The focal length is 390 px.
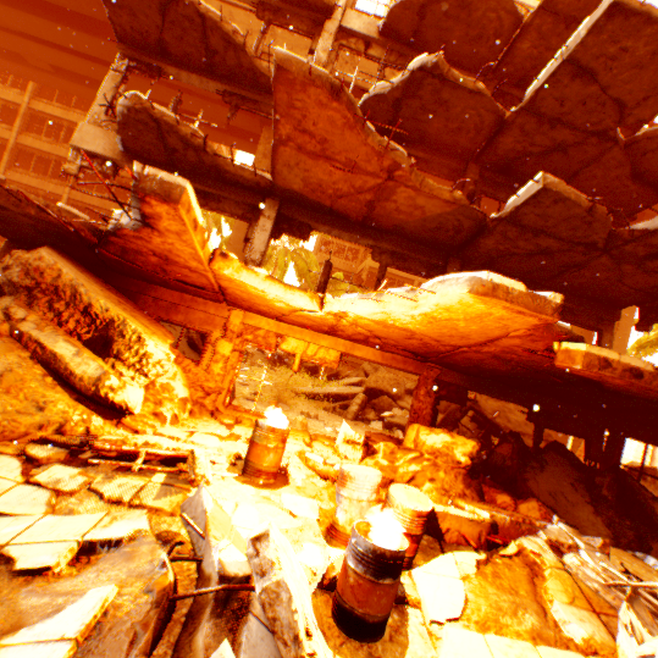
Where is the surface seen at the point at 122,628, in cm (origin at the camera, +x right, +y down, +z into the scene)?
(-120, 174, 229)

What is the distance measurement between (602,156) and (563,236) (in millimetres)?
3243

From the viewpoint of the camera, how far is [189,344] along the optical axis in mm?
11510

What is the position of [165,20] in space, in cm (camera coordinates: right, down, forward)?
(-382, -722, 917)

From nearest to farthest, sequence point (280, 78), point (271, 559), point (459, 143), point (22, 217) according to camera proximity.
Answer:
point (271, 559) < point (280, 78) < point (22, 217) < point (459, 143)

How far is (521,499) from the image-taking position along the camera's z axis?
7.14m

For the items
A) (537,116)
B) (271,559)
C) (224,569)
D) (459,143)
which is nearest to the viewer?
(271,559)

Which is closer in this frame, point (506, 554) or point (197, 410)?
point (506, 554)

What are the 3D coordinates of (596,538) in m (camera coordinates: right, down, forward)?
(4.01, 3.14, 5.81)

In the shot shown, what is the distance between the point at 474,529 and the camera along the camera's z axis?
5.31m

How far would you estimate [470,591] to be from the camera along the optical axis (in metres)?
4.33

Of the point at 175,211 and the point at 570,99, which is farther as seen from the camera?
the point at 570,99

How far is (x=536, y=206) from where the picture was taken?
7571 mm

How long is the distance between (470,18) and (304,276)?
1849 cm

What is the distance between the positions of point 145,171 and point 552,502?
28.9 ft

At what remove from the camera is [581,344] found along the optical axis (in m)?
5.36

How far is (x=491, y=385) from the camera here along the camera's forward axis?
988 cm

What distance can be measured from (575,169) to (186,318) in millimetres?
10682

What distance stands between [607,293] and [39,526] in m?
12.1

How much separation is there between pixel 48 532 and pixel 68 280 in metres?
4.44

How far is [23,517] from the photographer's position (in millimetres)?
3623

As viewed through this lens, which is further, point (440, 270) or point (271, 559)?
point (440, 270)

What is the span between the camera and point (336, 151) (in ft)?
25.1
